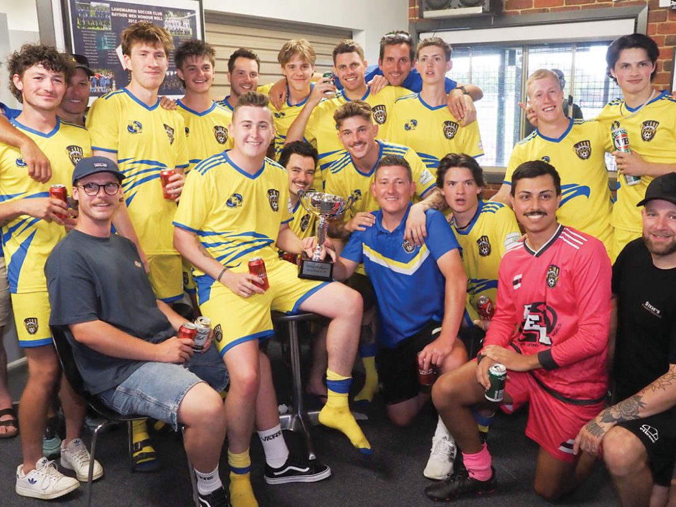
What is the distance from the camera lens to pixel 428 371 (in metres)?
3.17

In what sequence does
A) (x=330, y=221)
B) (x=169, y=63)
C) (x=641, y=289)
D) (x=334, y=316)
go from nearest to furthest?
1. (x=641, y=289)
2. (x=334, y=316)
3. (x=330, y=221)
4. (x=169, y=63)

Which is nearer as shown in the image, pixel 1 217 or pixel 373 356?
pixel 1 217

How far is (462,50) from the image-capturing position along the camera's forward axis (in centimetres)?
683

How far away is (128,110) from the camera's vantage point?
3429mm

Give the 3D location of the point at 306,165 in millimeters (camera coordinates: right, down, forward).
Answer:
(-174, -490, 3708)

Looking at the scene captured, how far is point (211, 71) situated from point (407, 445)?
2361 mm

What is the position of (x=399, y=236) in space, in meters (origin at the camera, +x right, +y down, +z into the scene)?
(0.31, -0.09, 3.37)

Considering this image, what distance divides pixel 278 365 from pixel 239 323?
5.40 ft

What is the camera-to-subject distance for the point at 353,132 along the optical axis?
3607 millimetres

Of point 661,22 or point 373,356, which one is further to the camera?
point 661,22

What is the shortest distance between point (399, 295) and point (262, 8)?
3.50 meters

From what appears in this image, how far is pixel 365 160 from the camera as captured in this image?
3.71 meters

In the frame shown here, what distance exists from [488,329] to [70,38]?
3252 millimetres

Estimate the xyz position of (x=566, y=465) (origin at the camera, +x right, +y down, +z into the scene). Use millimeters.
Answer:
(962, 891, 2778)

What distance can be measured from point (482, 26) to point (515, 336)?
4401 mm

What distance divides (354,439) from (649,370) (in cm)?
128

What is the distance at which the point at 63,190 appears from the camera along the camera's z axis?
112 inches

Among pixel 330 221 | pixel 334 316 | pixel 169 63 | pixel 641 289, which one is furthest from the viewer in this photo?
pixel 169 63

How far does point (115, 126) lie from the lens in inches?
133

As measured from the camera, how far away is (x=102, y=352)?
2.55 metres

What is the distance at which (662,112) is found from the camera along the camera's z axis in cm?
354
